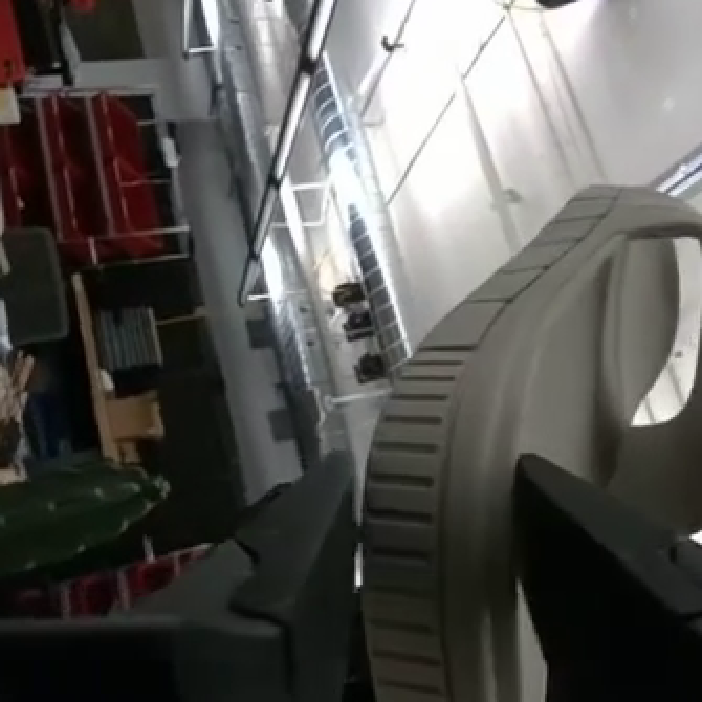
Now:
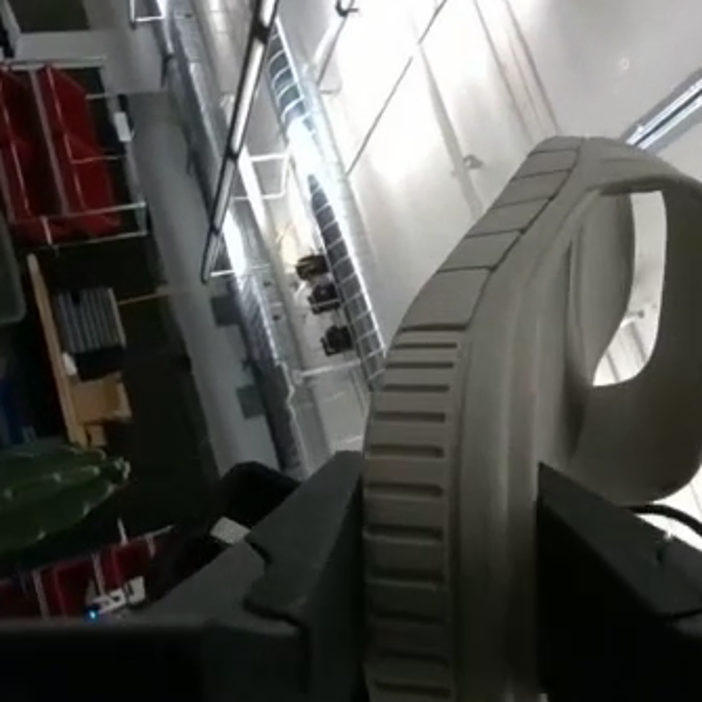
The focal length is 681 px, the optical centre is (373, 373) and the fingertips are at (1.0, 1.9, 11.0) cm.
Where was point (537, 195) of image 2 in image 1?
[567, 237]
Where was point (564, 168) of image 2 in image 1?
[597, 214]
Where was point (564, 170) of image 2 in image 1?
[597, 216]
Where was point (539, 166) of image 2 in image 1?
[574, 212]
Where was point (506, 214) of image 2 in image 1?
[535, 253]
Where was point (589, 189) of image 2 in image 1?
[616, 233]
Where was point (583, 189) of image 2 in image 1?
[610, 233]
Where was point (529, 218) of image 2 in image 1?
[554, 257]
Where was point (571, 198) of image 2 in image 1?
[597, 240]
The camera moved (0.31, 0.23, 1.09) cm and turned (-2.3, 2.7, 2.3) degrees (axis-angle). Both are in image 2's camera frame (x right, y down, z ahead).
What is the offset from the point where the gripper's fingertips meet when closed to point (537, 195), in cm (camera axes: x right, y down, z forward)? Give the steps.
Same point in image 1: (567, 237)
Lens distortion: small
With the camera's turn undone = (567, 237) rotated by (2.3, -2.7, -2.3) degrees = (528, 203)
Disparity in x = 528 - 537 = -9 px, too small to triangulate
Depth by eye ≈ 11.8 cm
Right of the camera = (x - centre x) * depth / focal length = (537 - 373) * 11.8 / 681 = 2.8 cm
Down from the camera = (y - centre y) * depth / focal length = (195 - 373) * 11.8 / 681 = -3.1 cm
Offset = (right, down, depth) - fingertips = (2.8, -3.1, 11.8) - (1.0, 1.9, 11.0) = (1.8, -5.0, 0.8) cm
Between the fingers? no
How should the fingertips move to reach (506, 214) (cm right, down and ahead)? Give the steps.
Same point in image 1: (535, 253)
Lens distortion: small
With the camera's turn undone = (535, 253) rotated by (2.3, -2.7, -2.3) degrees = (497, 220)
Disparity in x = 497 - 506 = -9 px, too small to triangulate
Depth by eye ≈ 11.5 cm
Right of the camera = (x - centre x) * depth / focal length = (506 - 373) * 11.5 / 681 = 2.2 cm
Down from the camera = (y - centre y) * depth / focal length = (214 - 373) * 11.5 / 681 = -2.7 cm
Offset = (right, down, depth) - fingertips = (2.2, -2.7, 11.5) - (1.0, 1.9, 11.0) = (1.2, -4.6, 0.5) cm
Between the fingers? no
